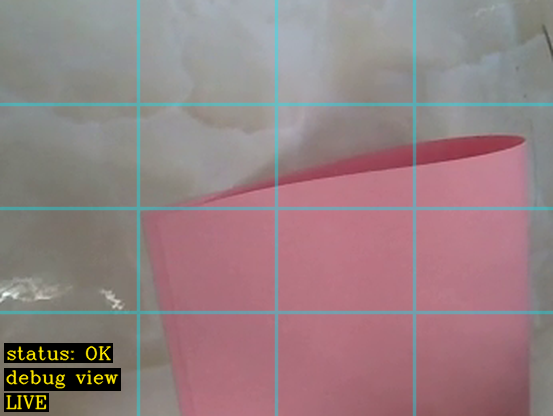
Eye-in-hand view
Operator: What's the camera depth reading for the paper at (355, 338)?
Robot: ~12.2 cm
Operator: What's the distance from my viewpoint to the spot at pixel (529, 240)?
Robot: ~20.6 cm
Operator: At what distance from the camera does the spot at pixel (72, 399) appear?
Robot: ~9.7 cm
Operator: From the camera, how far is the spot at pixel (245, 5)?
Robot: ~12.1 cm
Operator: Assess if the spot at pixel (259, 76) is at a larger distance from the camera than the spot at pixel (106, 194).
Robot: Yes
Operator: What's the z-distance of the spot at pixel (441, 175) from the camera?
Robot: ~12.6 cm
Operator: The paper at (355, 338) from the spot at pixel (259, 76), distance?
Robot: ~5.4 cm
